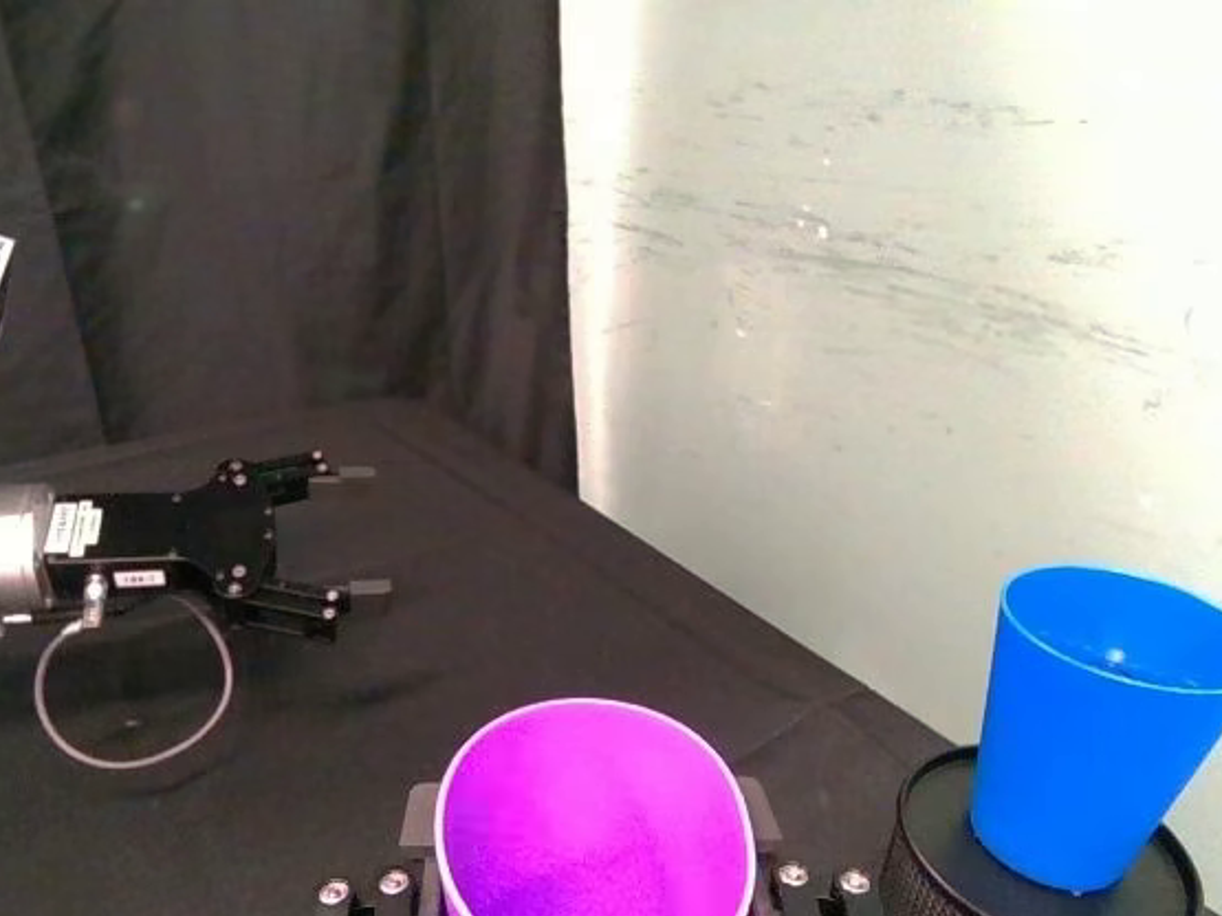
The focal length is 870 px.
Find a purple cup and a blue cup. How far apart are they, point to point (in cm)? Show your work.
Purple cup: pixel (595, 837), depth ~ 17.1 cm
Blue cup: pixel (1108, 681), depth ~ 21.5 cm
Difference in the image plane ~ 13.4 cm
Depth difference = 21.5 - 17.1 = 4.4 cm
Total distance = sqrt(difference in the image plane**2 + depth difference**2) = sqrt(13.4**2 + 4.4**2) = 14.1 cm
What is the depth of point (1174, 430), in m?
0.586
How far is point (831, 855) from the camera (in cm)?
38.4
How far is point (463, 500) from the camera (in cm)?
70.3
